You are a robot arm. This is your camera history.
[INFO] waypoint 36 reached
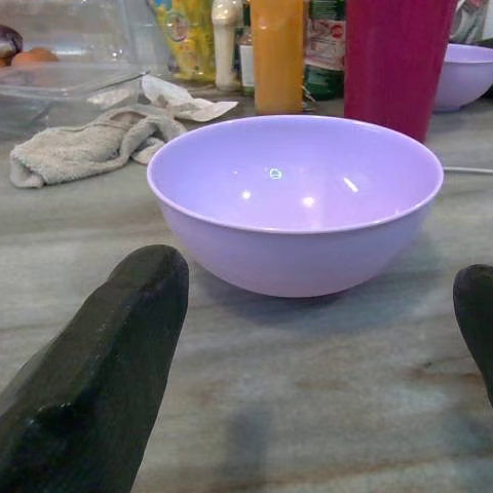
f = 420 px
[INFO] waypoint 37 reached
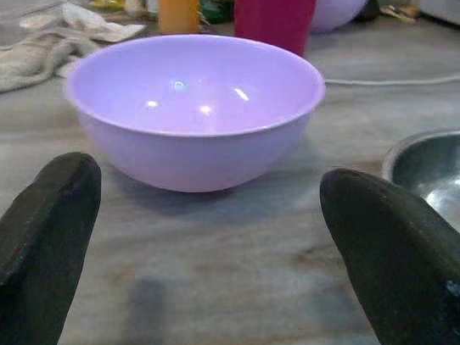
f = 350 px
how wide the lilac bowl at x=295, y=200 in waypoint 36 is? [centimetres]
~10.5cm
